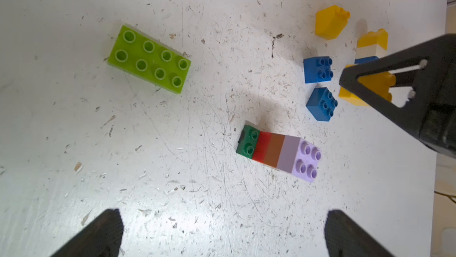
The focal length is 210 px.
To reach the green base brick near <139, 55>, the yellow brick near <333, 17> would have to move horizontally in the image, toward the left.
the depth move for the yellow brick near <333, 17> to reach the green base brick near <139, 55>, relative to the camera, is closer
